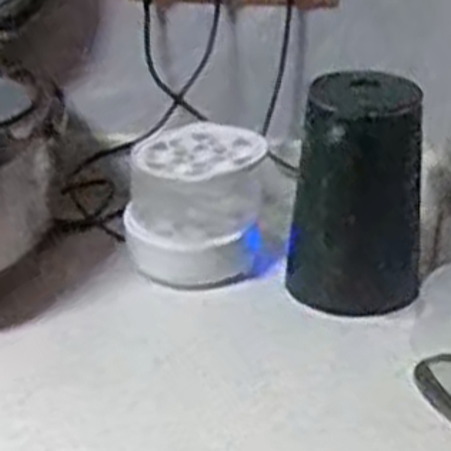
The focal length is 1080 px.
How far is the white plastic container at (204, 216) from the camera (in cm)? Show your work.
Edge pixels: (195, 121), (195, 289)
Real span ≈ 19.6 cm
Apparent span = 289 − 121 = 168 px
Depth = focal length × real span / apparent span = 1080 × 19.6 / 168 = 126.0 cm
